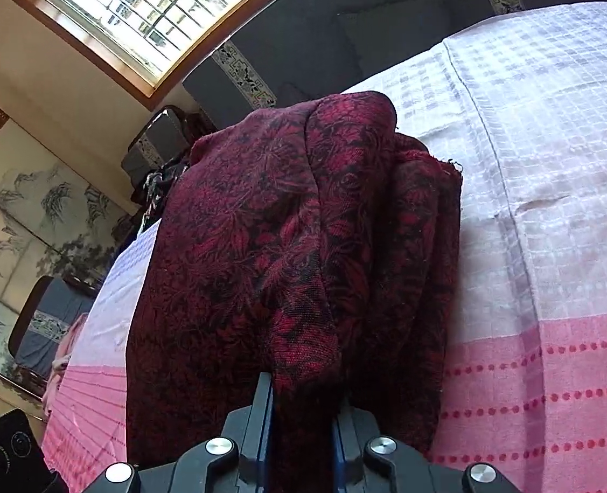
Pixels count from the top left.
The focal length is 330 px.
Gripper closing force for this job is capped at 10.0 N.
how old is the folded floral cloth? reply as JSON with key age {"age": null, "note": "can't tell the cloth's age from a photo"}
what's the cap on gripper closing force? 10.0 N
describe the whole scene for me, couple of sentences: A dark gripper is holding the near edge of a folded dark red and black floral cloth, which rests on a surface covered with a white and pink patterned fabric. Behind it are dark grey cushioned furniture with patterned bands and a wood-framed window with bars. On the left, a wall or panel shows ink-style landscape art.
What's the camera depth reading for the point located at <292, 244>, in cm? Round it. 12 cm
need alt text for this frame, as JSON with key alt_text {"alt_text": "Wrist-camera view of a gripper at a folded, dark floral cloth on a patterned cover, with a window behind"}
Let me know the depth of pixel <60, 335>. [cm] Round it. 128 cm
Estimate the camera's range to pixel <382, 438>. [cm] Round it. 7 cm
From where the camera stands, is pixel <170, 408> or pixel <555, 393> closer? pixel <555, 393>
